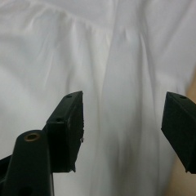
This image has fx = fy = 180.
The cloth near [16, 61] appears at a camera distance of 25 centimeters.
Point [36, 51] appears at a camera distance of 26 centimeters.
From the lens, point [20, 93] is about 22 centimeters away.
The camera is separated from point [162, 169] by 15 centimeters.
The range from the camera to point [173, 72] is 21 centimeters.
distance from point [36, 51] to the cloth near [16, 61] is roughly 3 centimeters
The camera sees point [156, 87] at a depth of 20 centimeters.
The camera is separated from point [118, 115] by 18 centimeters.
